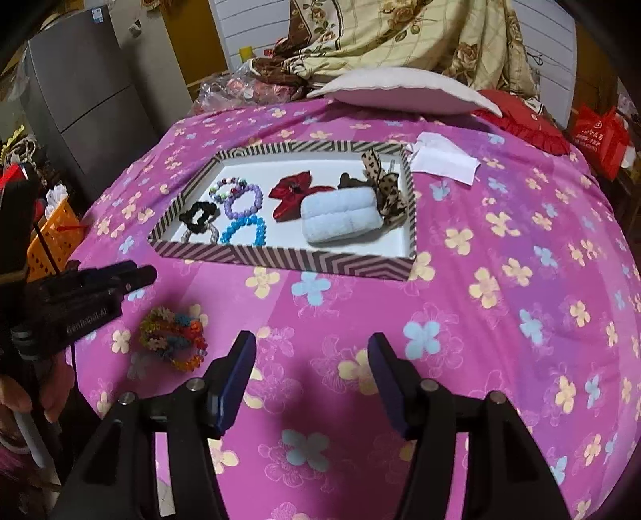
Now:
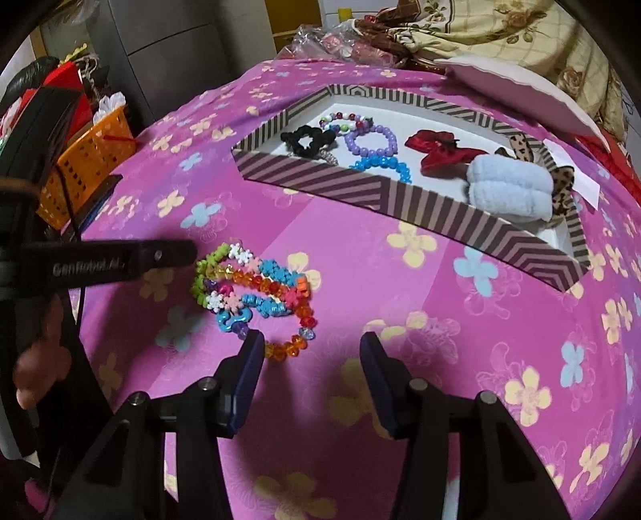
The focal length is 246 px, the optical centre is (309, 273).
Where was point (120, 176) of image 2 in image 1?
[78, 261]
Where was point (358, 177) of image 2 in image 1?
[218, 247]
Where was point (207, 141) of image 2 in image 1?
[135, 224]
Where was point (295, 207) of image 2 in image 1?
[192, 273]
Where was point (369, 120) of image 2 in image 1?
[242, 183]
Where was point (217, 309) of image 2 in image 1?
[155, 348]
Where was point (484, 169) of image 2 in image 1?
[308, 209]
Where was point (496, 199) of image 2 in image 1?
[318, 230]
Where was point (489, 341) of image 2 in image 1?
[319, 337]
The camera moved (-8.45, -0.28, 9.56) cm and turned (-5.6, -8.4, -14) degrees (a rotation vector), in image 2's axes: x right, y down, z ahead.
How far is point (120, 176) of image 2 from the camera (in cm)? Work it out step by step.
Match in image 1: (78, 261)
Lens distortion: too large to triangulate
Depth ≈ 31.8 cm
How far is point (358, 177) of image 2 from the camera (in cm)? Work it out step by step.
Match in image 1: (218, 247)
Lens distortion: too large to triangulate
Depth ≈ 16.3 cm
